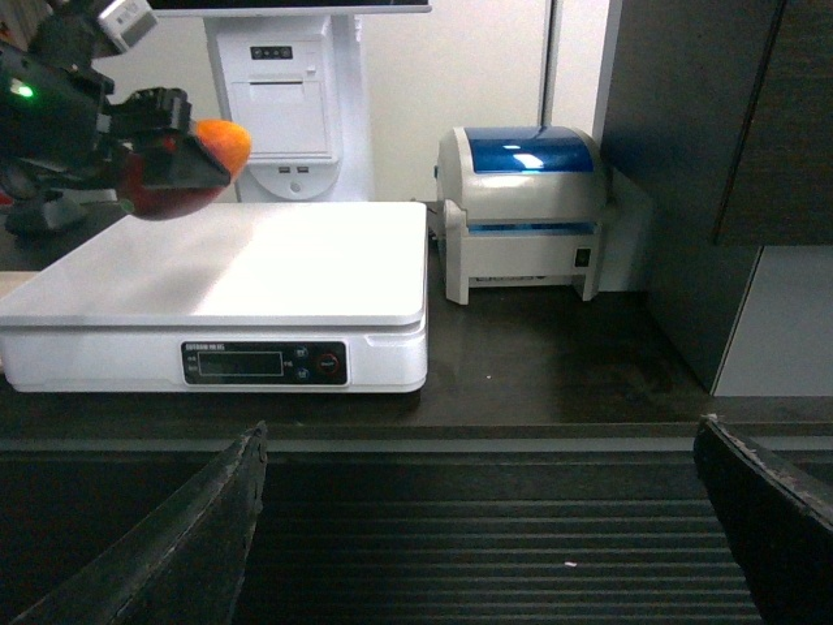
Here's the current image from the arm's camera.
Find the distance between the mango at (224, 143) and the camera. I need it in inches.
13.4
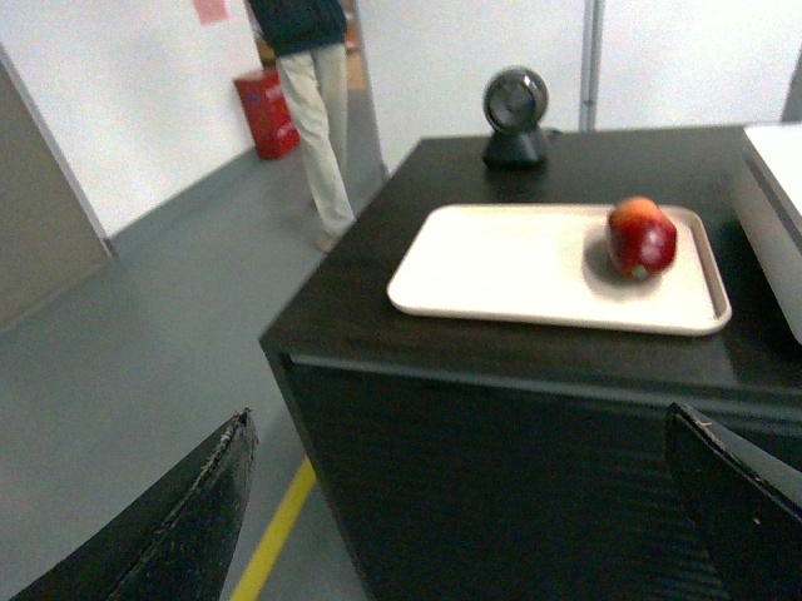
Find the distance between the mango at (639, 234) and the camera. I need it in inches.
17.6
